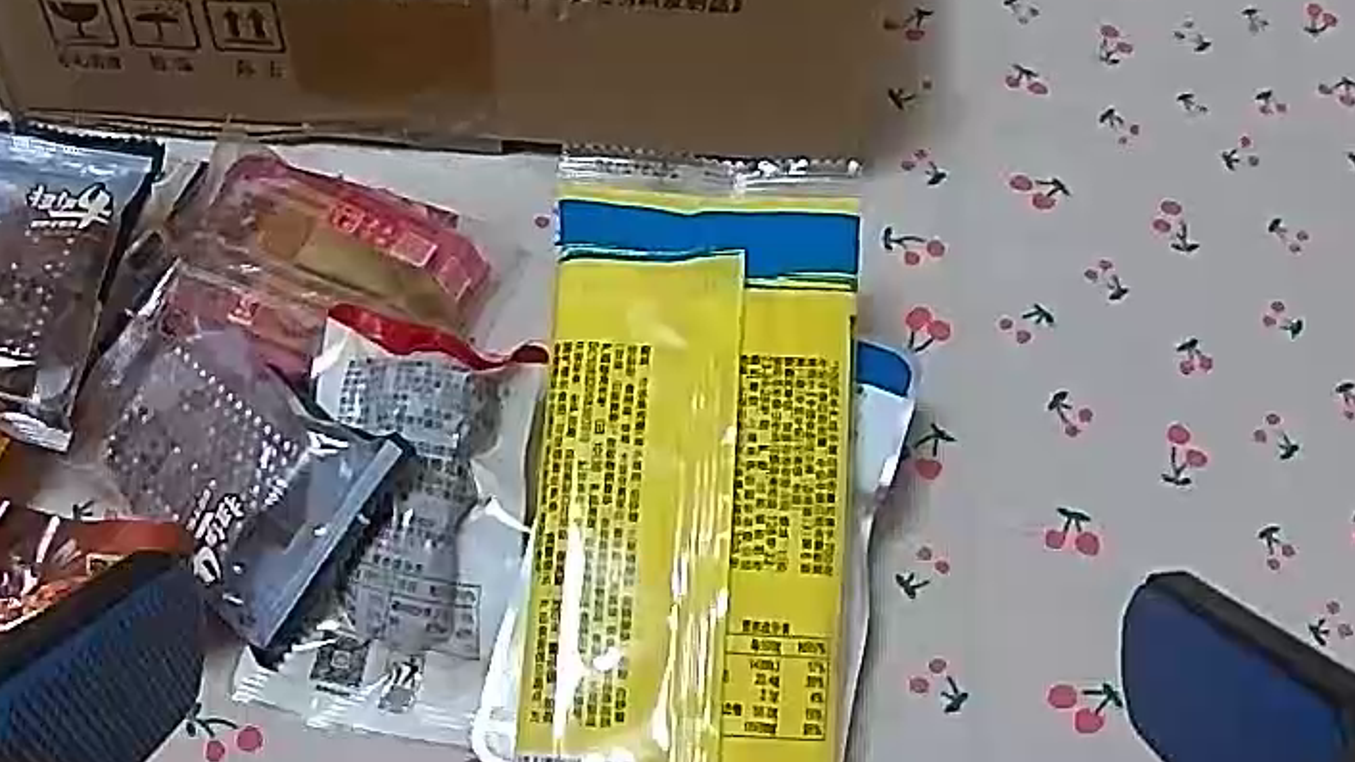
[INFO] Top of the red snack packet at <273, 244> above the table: 2.1 centimeters
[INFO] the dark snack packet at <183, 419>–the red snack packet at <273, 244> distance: 5.4 centimeters
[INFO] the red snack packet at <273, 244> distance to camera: 34.4 centimeters
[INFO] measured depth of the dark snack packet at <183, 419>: 30.8 centimeters
